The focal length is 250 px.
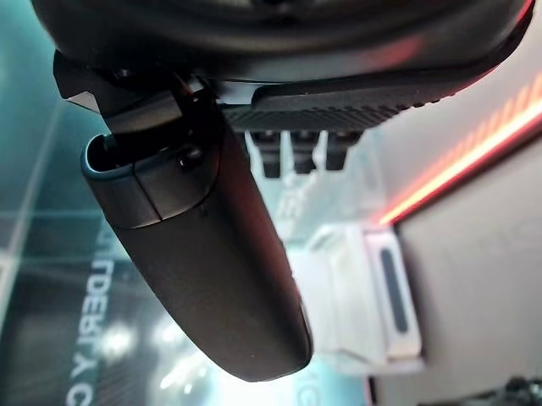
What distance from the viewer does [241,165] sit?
0.063 m

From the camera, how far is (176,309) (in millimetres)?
70

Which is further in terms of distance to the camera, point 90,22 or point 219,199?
point 219,199

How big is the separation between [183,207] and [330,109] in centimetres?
4.4

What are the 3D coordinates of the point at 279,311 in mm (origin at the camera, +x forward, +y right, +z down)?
(74, 3, 29)

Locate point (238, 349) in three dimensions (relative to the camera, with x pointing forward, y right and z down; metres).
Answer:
(0.081, -0.010, 0.044)

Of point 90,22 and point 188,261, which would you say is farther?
point 188,261

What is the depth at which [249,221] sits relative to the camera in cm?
6.4

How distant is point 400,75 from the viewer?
0.052 meters

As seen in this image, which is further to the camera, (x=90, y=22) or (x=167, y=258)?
(x=167, y=258)

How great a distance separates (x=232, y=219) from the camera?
0.060 m

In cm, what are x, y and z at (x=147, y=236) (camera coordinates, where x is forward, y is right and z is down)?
(5.8, -2.7, 0.6)

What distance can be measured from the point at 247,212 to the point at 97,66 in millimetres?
40

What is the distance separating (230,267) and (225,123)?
0.117 feet

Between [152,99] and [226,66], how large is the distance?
0.016 metres

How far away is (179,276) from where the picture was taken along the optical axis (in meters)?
0.064

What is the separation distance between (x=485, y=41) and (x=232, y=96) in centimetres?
5.0

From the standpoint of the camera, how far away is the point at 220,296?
69 mm

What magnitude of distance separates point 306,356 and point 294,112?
0.083 meters

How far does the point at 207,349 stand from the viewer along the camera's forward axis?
0.268 feet

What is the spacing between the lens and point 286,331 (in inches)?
3.04
